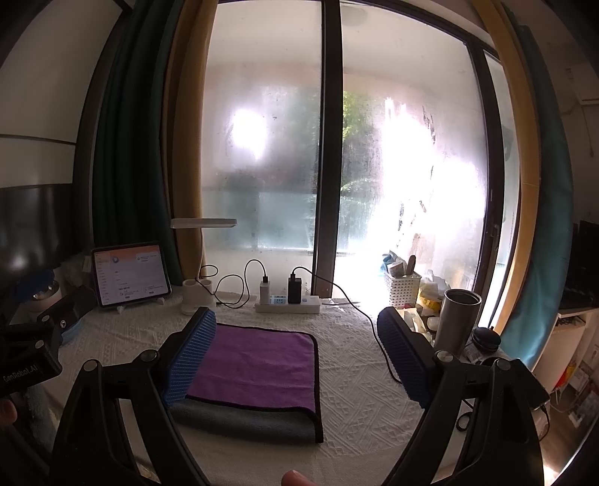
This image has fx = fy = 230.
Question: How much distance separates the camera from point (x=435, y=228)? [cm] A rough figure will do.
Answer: Estimated at 83 cm.

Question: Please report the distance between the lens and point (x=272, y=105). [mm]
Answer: 735 mm or so.

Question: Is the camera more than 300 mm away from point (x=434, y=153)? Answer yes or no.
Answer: Yes.

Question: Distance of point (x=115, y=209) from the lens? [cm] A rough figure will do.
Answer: Point (x=115, y=209) sits about 63 cm away.

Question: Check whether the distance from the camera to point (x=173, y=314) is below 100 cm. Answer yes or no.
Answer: Yes.

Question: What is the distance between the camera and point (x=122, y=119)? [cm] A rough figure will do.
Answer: It's roughly 53 cm from the lens.

